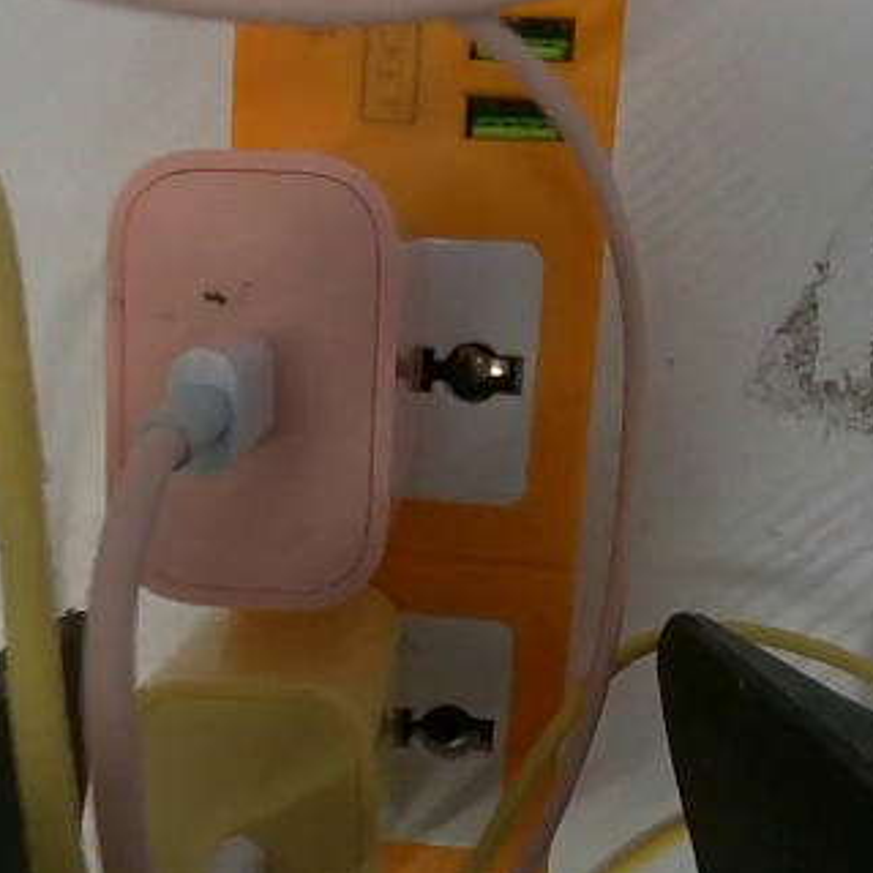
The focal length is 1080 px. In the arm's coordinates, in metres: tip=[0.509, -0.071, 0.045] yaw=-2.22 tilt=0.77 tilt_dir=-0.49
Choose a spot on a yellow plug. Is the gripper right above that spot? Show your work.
Yellow plug: at (263, 713)
Spot straight below the gripper: (380, 642)
Offset right in the picture: about -0.006 m
Offset up in the picture: about 0.000 m
Picture right, in the arm's axes = (cos(yaw), sin(yaw)) = (cos(-2.22), sin(-2.22)) = (-0.605, -0.797)
Picture up, in the arm's axes = (-sin(yaw), cos(yaw)) = (0.797, -0.605)
Move = offset right * picture right + offset up * picture up = -0.006 * (-0.605, -0.797) + 0.000 * (0.797, -0.605) = (0.004, 0.005) m
Target = tip + move = (0.509, -0.071) + (0.004, 0.005) = (0.513, -0.066) m
Distance to move = sqrt(0.004^2 + 0.005^2) = 0.006 m
Lined up (within 0.02 m)? 0.006 < 0.02, so yes
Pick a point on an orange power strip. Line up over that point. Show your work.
Orange power strip: at (372, 99)
Spot straight below the gripper: (380, 642)
Offset right in the picture: about -0.005 m
Offset up in the picture: about 0.079 m
Picture right, in the arm's axes = (cos(yaw), sin(yaw)) = (cos(-2.22), sin(-2.22)) = (-0.605, -0.797)
Picture up, in the arm's axes = (-sin(yaw), cos(yaw)) = (0.797, -0.605)
Move = offset right * picture right + offset up * picture up = -0.005 * (-0.605, -0.797) + 0.079 * (0.797, -0.605) = (0.066, -0.044) m
Target = tip + move = (0.509, -0.071) + (0.066, -0.044) = (0.575, -0.115) m
Distance to move = sqrt(0.066^2 + (-0.044)^2) = 0.079 m
Lined up before moving (within 0.02 m)? 0.079 >= 0.02, so no
